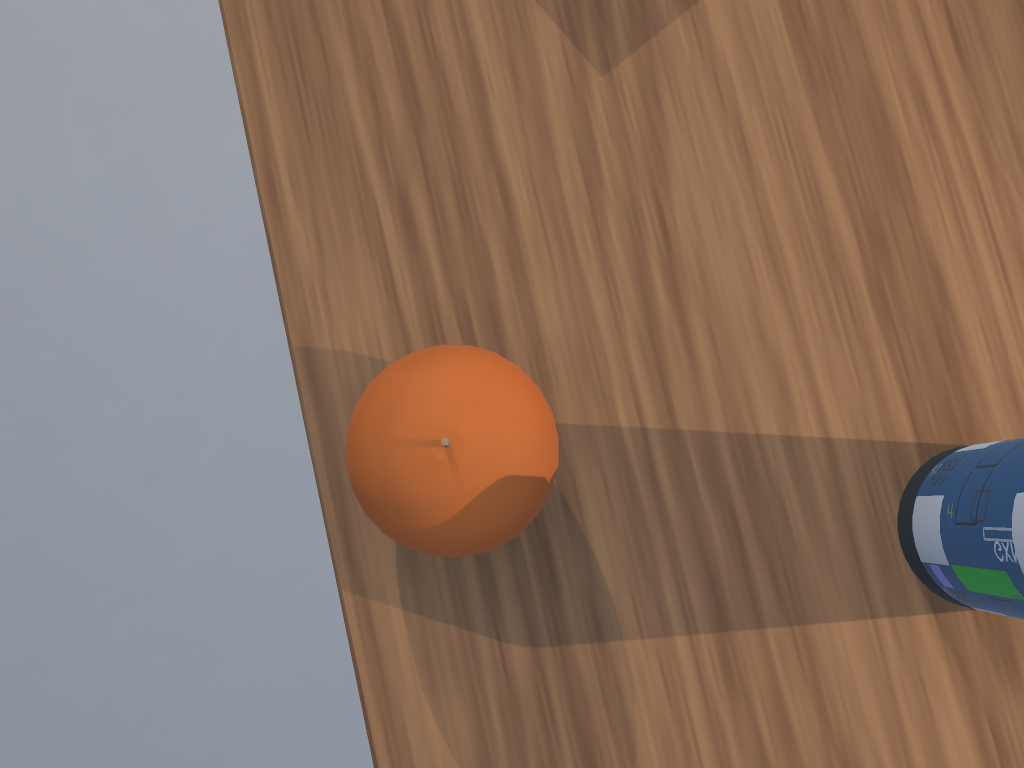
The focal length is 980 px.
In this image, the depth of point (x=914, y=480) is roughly thirty-nine centimetres.
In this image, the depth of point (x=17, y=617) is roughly one hundred thirty centimetres.
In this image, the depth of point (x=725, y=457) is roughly thirty-nine centimetres.
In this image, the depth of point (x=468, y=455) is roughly thirty-two centimetres.
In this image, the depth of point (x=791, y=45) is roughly forty-two centimetres.
